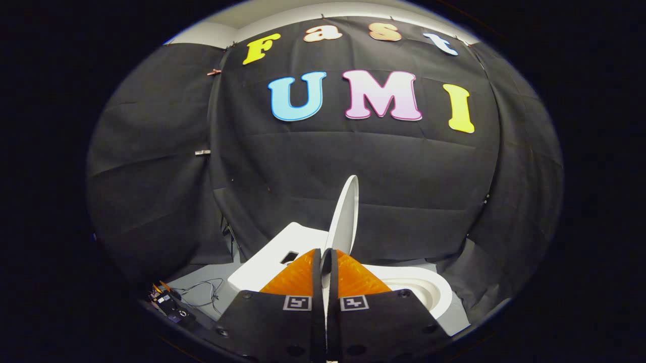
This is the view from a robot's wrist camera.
- Give an estimate of the distance between the spot at x=288, y=181 and the spot at x=293, y=245. Answer in m.
- Approximately 0.461 m
- What's the range from the camera to the spot at x=293, y=245 in m?
- Approximately 0.542 m
- In this picture, how far from the camera is the spot at x=204, y=150 in m?
- Approximately 0.828 m
- I'm trying to tell which is farther from the camera, the spot at x=418, y=154 or the spot at x=288, y=181.
- The spot at x=288, y=181
- Give me the depth of the spot at x=279, y=213. Answer in m.
- Approximately 1.007 m
- Tell me the distance from the viewpoint to the spot at x=210, y=233. Answer in m.
- Approximately 0.985 m
